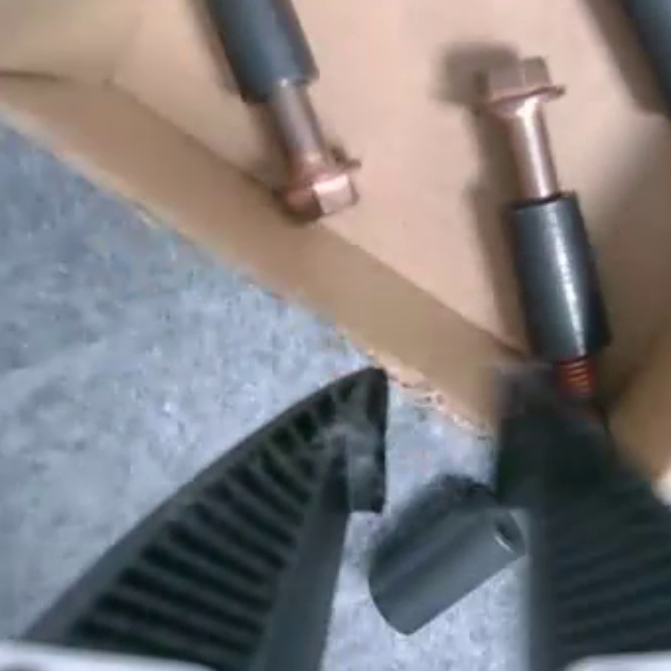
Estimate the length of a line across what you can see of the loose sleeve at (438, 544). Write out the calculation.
Actual span ≈ 2.5 cm
Edges: (408, 502), (471, 591)
Span in pixels = √((471 - 408)² + (591 - 502)²) = 109 px
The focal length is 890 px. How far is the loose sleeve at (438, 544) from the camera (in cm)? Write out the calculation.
Distance from the camera = focal length · actual span / span in pixels = 890 · 2.5 / 109 = 20.4 cm
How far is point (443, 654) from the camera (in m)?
0.22
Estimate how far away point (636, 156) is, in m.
0.20
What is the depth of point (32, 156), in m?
0.21
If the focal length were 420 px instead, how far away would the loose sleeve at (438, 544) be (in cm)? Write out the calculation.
Distance from the camera = focal length · actual span / span in pixels = 420 · 2.5 / 109 = 9.6 cm
